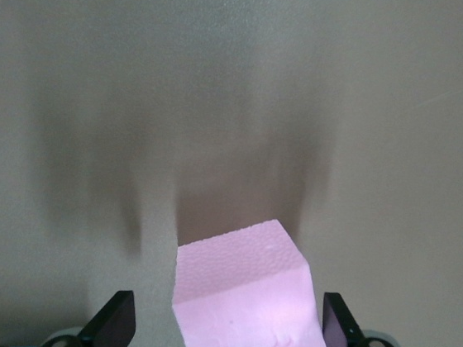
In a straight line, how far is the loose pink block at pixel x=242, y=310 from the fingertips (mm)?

35 millimeters.

